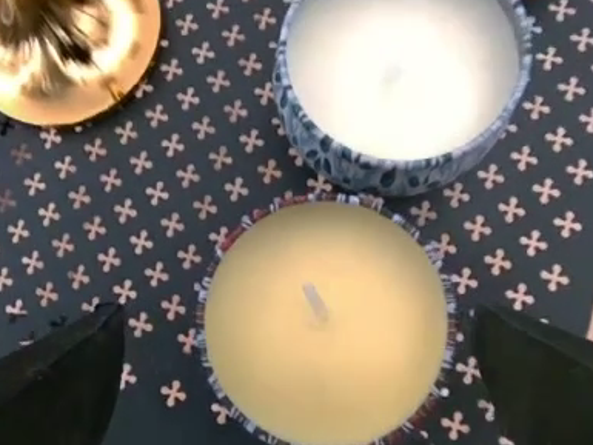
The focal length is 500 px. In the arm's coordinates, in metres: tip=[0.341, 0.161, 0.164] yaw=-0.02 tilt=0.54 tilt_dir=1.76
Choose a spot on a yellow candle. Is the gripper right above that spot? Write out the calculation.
Yellow candle: at (325, 324)
Where the gripper would land: (306, 330)
Error right in the picture ≈ 0.005 m
Error up in the picture ≈ 0.001 m
Picture right, in the arm's axes = (cos(yaw), sin(yaw)) = (cos(-0.02), sin(-0.02)) = (1.000, -0.020)
Picture up, in the arm's axes = (-sin(yaw), cos(yaw)) = (0.020, 1.000)
Move = error right * picture right + error up * picture up = 0.005 * (1.000, -0.020) + 0.001 * (0.020, 1.000) = (0.005, 0.001) m
New position = tip + move = (0.341, 0.161) + (0.005, 0.001) = (0.346, 0.162) m
Distance to move = sqrt(0.005^2 + 0.001^2) = 0.005 m
Lined up (within 0.02 m)? 0.005 < 0.02, so yes
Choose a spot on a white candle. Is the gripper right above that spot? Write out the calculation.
White candle: at (402, 54)
Where the gripper would land: (306, 330)
Error right in the picture ≈ 0.025 m
Error up in the picture ≈ 0.066 m
Picture right, in the arm's axes = (cos(yaw), sin(yaw)) = (cos(-0.02), sin(-0.02)) = (1.000, -0.020)
Picture up, in the arm's axes = (-sin(yaw), cos(yaw)) = (0.020, 1.000)
Move = error right * picture right + error up * picture up = 0.025 * (1.000, -0.020) + 0.066 * (0.020, 1.000) = (0.026, 0.066) m
New position = tip + move = (0.341, 0.161) + (0.026, 0.066) = (0.367, 0.227) m
Distance to move = sqrt(0.026^2 + 0.066^2) = 0.071 m
Lined up (within 0.02 m)? 0.071 >= 0.02, so no
